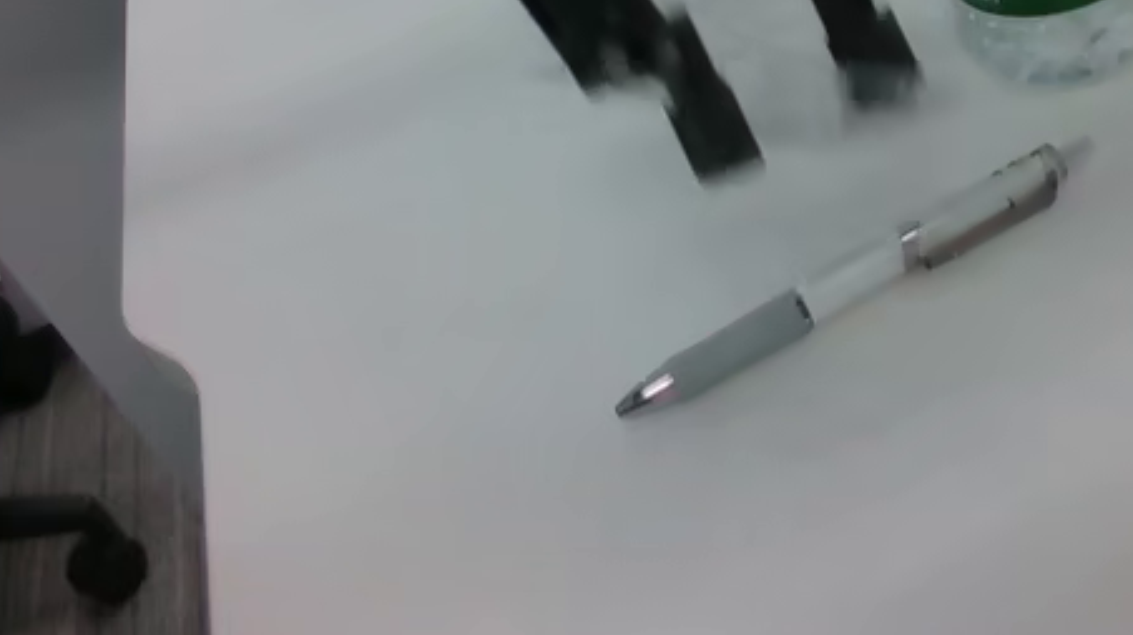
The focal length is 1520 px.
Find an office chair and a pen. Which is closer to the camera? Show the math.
Office chair: pixel (18, 520), depth ≈ 148.6 cm
Pen: pixel (852, 282), depth ≈ 39.9 cm
Compare the depths: 39.9 < 148.6
Answer: pen
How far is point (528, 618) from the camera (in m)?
0.351
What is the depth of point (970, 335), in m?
0.383
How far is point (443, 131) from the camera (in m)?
0.525
